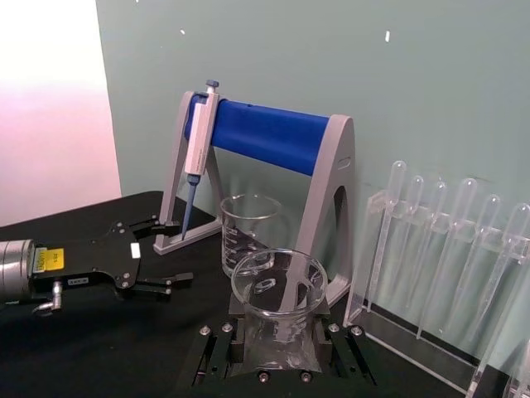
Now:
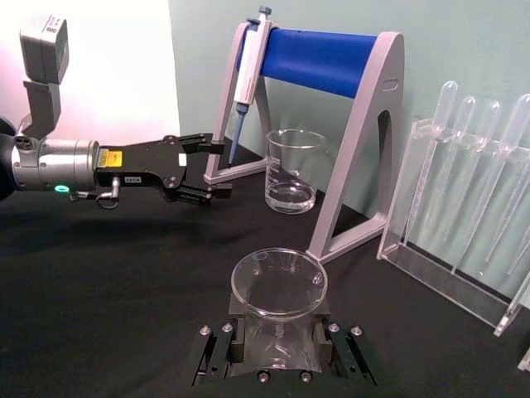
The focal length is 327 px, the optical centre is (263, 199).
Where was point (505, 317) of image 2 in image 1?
[474, 382]
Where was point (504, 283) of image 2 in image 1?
[464, 339]
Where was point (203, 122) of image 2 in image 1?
[147, 179]
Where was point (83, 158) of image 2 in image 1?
[15, 265]
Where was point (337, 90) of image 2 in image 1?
[292, 166]
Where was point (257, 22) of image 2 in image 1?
[206, 95]
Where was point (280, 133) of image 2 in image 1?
[233, 198]
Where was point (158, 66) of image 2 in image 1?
[94, 122]
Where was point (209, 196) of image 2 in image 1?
[168, 291]
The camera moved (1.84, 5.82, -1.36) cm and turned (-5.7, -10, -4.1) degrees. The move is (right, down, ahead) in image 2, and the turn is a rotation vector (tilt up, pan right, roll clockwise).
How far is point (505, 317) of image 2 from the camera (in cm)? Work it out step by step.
In image 1: (474, 382)
Lens distortion: small
With the camera's turn undone = (474, 382) rotated by (5.7, 10, 4.1) degrees = (536, 380)
Parallax in y = 380 - 317 = 63 px
Pixels from centre = 380 - 199 = 181 px
Depth = (focal length × move down - pixels from centre × move ahead) / parallax = (327 × 5.82 - 181 × (-1.36)) / 63 = (1903.14 - (-246.16)) / 63 = 2149.3 / 63 = 34.1 cm
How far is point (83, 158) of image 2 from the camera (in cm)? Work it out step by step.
In image 1: (15, 265)
Lens distortion: small
With the camera's turn undone = (15, 265) rotated by (5.7, 10, 4.1) degrees = (95, 213)
Parallax in y = 213 - 158 = 55 px
Pixels from centre = 213 - 199 = 14 px
Depth = (focal length × move down - pixels from centre × move ahead) / parallax = (327 × 5.82 - 14 × (-1.36)) / 55 = (1903.14 - (-19.04)) / 55 = 1922.18 / 55 = 34.9 cm
